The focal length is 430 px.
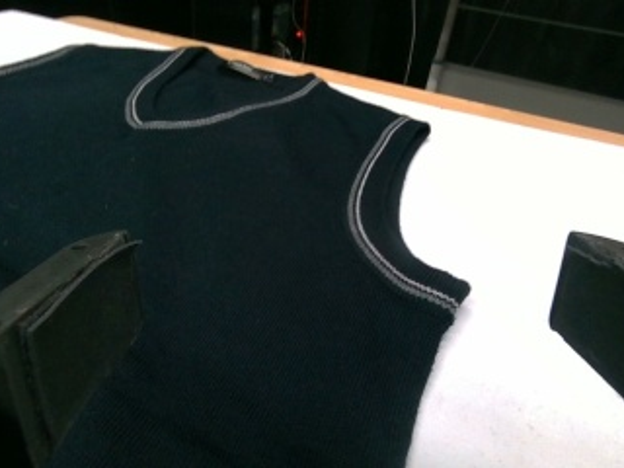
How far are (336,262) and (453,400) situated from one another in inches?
3.12

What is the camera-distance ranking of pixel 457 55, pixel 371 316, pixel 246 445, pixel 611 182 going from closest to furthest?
pixel 246 445 → pixel 371 316 → pixel 611 182 → pixel 457 55

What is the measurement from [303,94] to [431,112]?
120mm

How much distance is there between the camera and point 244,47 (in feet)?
5.266

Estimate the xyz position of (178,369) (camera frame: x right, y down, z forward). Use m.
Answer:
(-0.051, 0.052, 0.161)

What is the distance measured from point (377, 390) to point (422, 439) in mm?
23

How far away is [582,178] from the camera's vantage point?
0.311m

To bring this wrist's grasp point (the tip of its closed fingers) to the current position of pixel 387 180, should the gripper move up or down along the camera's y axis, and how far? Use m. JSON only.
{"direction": "up", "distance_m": 0.041}

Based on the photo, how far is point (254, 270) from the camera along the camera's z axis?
0.660 ft

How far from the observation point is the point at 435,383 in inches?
6.73

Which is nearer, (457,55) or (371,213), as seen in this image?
(371,213)

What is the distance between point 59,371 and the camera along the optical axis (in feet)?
0.212

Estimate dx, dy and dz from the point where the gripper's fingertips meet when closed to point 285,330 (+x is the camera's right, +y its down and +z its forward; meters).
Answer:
(-0.019, 0.034, 0.065)

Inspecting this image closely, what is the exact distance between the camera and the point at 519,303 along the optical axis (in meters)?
0.209

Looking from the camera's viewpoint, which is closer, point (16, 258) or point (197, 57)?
point (16, 258)

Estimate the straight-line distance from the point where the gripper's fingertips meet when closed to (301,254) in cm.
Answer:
9.9

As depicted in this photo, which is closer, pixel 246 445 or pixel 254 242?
pixel 246 445

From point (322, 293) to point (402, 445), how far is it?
70mm

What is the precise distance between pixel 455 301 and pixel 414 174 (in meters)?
0.130

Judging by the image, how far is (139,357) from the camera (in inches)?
6.41

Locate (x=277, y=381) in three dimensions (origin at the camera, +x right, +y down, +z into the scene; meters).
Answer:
(-0.013, 0.056, 0.161)

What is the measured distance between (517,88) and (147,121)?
1524mm

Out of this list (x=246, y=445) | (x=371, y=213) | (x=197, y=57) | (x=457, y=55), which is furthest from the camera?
(x=457, y=55)

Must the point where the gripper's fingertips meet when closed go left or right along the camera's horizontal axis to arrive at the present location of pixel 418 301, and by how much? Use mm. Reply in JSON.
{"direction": "right", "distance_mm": 39}

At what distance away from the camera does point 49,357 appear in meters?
0.062

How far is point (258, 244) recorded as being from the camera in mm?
215

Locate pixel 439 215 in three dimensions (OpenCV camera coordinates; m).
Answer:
(0.079, -0.012, 0.263)
